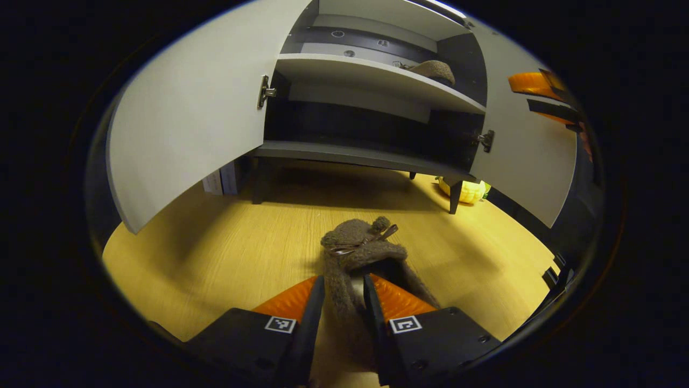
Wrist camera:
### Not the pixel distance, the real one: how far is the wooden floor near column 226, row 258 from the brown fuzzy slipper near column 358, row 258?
0.173 m

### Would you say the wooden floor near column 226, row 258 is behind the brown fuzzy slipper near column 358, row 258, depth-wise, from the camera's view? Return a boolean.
true

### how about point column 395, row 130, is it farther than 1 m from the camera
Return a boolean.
false

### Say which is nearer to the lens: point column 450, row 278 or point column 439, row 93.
point column 450, row 278

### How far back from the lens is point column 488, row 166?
0.272 m

